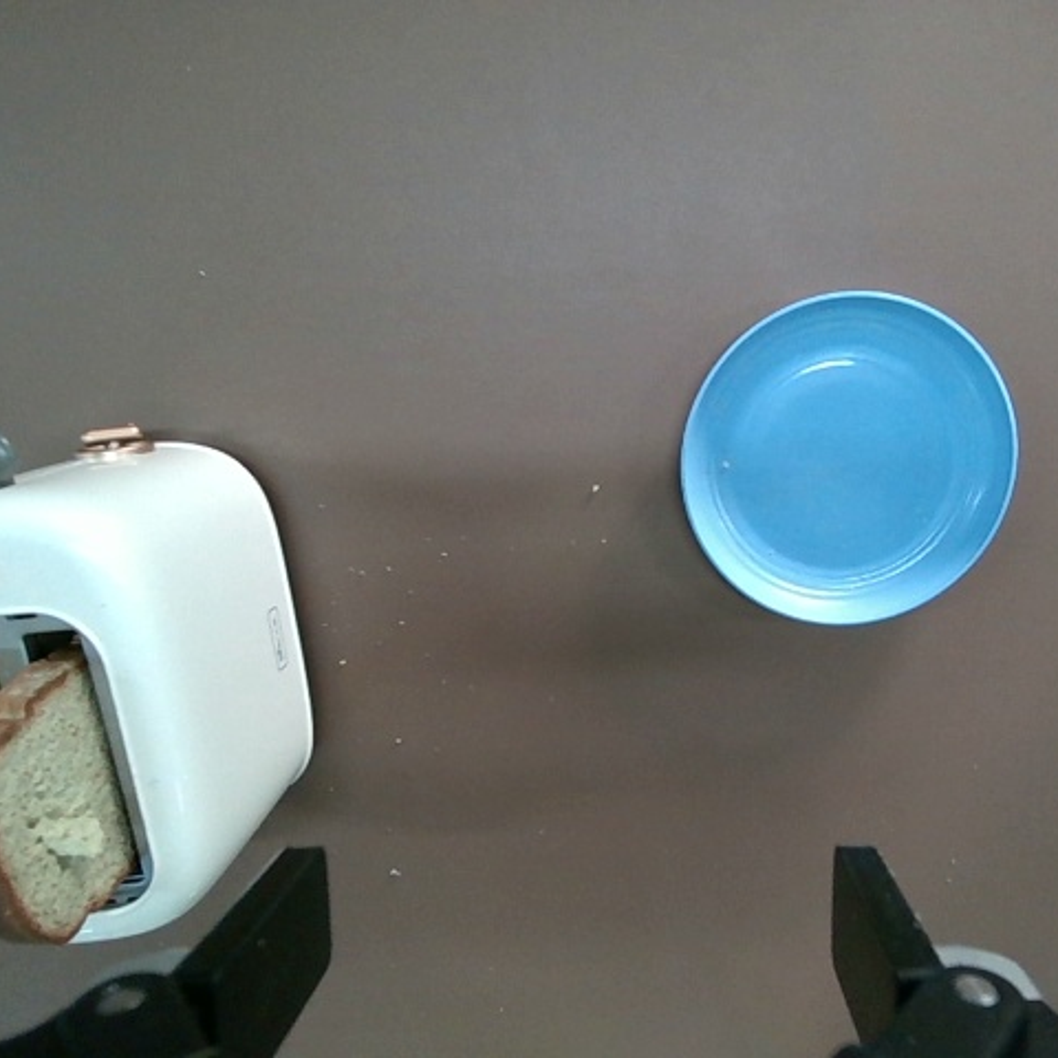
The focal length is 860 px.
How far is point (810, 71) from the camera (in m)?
0.469
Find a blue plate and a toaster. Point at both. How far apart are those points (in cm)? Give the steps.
Blue plate: pixel (849, 457), depth ≈ 51.6 cm
Toaster: pixel (179, 640), depth ≈ 39.7 cm
Gap in the image plane ≈ 35.6 cm
Depth gap = 51.6 - 39.7 = 11.9 cm
Total distance = √(gap in the image plane² + depth gap²) = √(35.6² + 11.9²) = 37.5 cm
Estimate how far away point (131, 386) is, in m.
0.502
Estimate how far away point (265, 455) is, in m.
0.514
